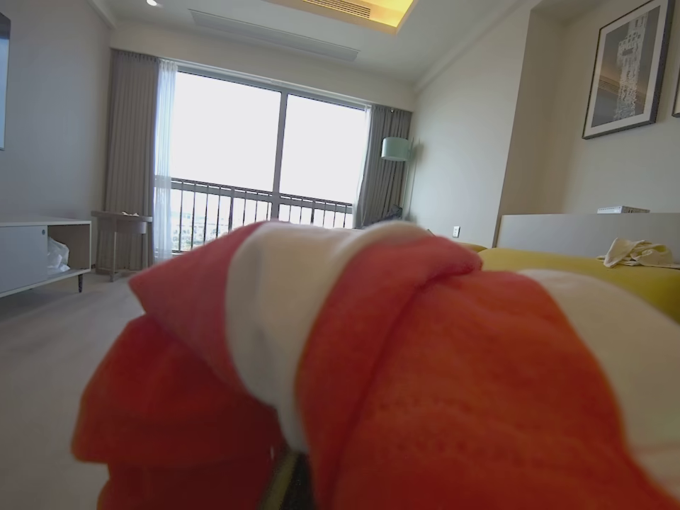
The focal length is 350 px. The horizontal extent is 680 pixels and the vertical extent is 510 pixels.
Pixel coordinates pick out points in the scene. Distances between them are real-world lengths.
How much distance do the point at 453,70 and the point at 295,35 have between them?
1.44 metres

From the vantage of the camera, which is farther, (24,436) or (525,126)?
(525,126)

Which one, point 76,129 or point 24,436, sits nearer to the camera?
point 24,436

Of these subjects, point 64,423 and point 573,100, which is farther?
point 573,100

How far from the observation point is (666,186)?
1311mm

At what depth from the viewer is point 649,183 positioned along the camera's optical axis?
4.547ft

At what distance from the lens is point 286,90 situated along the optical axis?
3.59m

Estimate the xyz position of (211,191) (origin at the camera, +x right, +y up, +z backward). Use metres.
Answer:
(-1.261, 0.627, -3.561)

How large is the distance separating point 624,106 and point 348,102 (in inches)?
103.23

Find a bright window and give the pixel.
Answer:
(263,156)

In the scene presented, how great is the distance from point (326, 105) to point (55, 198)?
2459mm

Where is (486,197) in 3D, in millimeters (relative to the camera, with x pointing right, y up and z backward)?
(929, 361, -2148)

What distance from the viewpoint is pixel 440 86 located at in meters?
3.01

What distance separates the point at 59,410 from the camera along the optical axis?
1120 millimetres

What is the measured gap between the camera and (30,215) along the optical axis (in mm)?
2253

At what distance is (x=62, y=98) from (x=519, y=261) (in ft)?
9.89

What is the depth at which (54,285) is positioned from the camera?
8.139ft

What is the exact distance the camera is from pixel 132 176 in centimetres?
311.2
